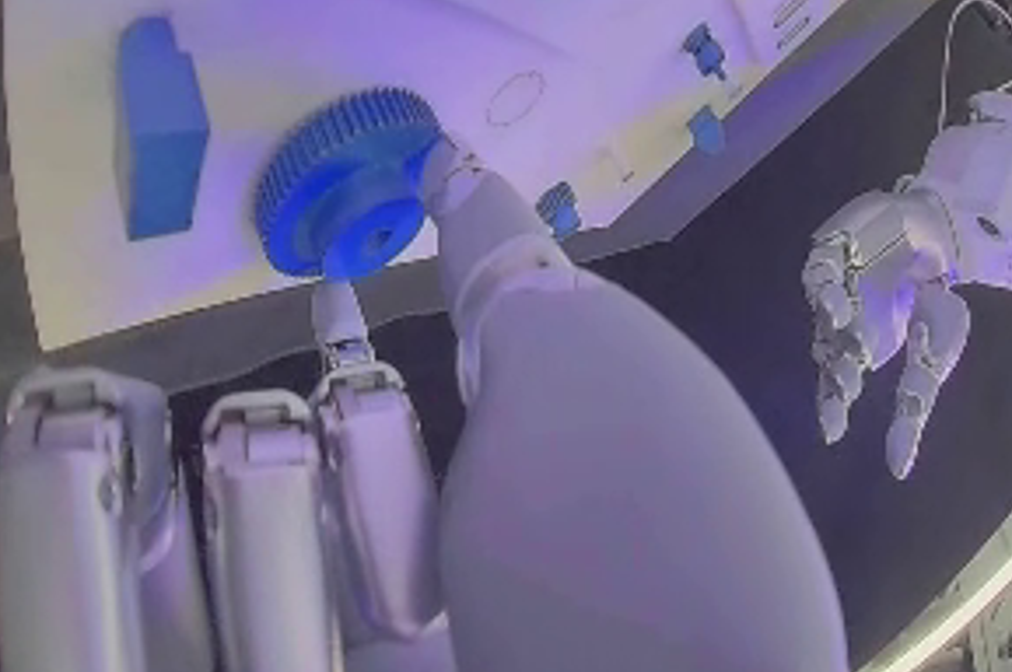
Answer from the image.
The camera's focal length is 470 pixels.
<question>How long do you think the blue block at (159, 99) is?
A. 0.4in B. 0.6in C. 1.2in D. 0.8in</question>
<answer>C</answer>
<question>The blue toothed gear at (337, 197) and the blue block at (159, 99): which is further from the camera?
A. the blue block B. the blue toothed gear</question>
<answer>B</answer>
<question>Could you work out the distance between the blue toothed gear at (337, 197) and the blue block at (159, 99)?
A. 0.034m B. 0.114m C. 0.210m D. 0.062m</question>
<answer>D</answer>
